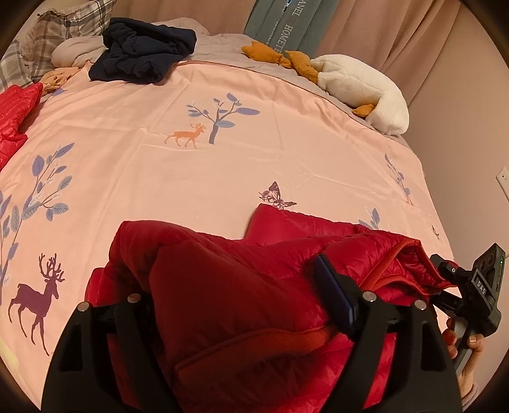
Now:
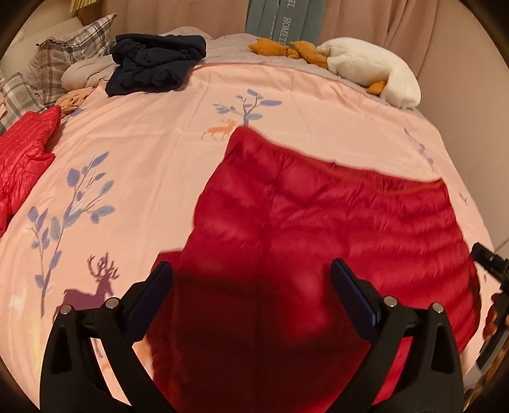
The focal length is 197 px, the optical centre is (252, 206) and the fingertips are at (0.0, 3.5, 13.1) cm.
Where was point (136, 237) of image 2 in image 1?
[83, 242]
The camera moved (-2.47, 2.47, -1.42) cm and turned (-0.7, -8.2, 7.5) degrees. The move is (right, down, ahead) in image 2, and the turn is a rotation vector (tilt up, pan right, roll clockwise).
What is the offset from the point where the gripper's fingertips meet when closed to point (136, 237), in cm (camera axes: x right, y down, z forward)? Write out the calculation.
Same point in image 1: (83, 242)
Lens distortion: too large to triangulate
Depth by eye ≈ 19.3 cm
Right of the camera ≈ -13.1 cm
Down from the camera ≈ 3.4 cm
Offset = (right, down, depth) − fingertips = (-13.1, 3.4, 19.3) − (0.0, 3.5, 13.1) = (-13.1, -0.1, 6.2) cm
Is that point where the fingertips would close? no
